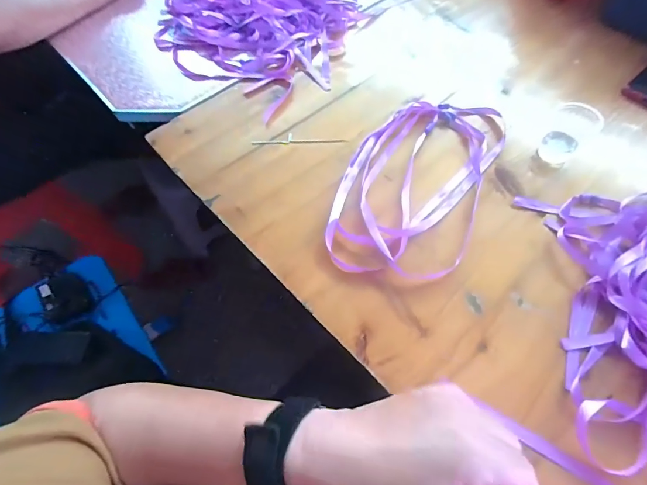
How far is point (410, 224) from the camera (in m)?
0.409
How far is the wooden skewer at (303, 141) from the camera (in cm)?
46.7
